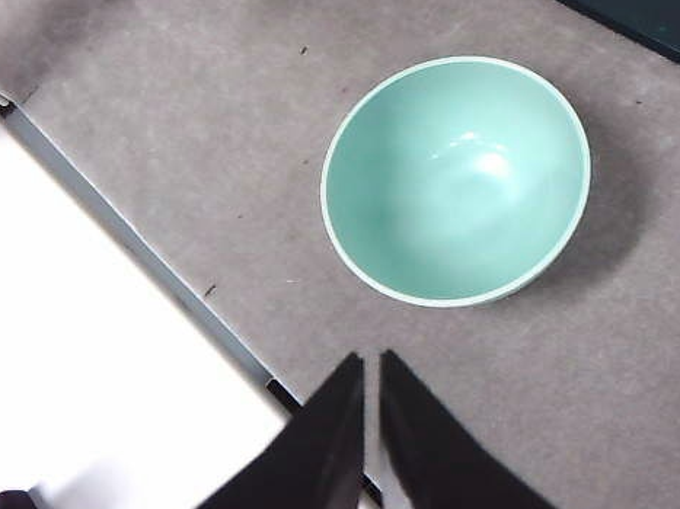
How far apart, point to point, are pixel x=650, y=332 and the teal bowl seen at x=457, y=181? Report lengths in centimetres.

Roughly 11.5 centimetres.

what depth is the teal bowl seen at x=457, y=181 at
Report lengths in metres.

0.335 metres from the camera.

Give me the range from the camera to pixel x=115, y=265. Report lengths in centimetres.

About 40.4 centimetres from the camera.

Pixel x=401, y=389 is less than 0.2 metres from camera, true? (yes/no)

Yes

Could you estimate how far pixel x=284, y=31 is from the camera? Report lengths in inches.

Somewhere near 16.2 inches.

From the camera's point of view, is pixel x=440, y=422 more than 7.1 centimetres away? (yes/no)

Yes

